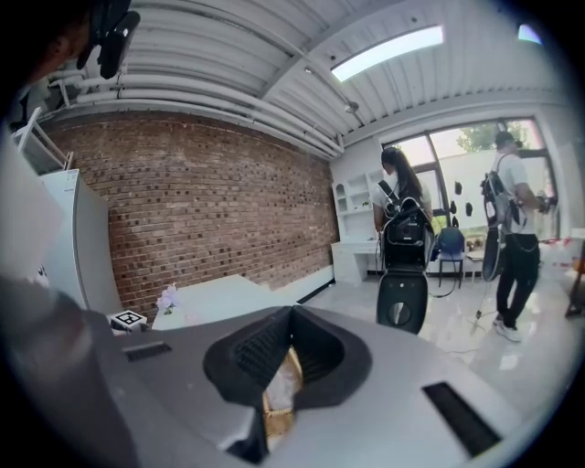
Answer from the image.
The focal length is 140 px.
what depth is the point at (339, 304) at 171 centimeters
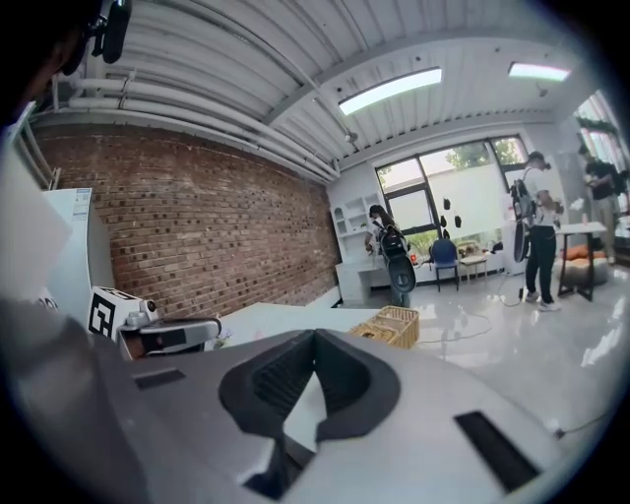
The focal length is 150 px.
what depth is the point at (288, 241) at 196 centimeters
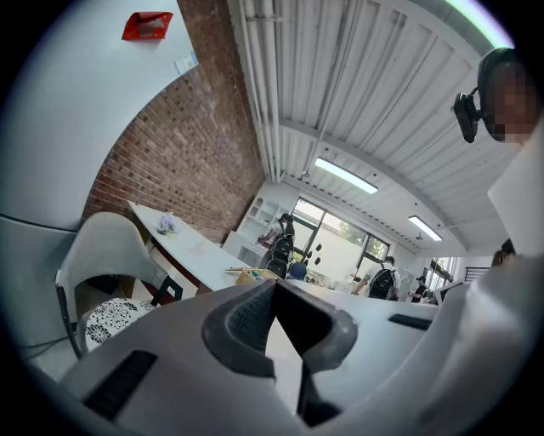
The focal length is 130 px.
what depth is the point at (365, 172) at 207 centimeters
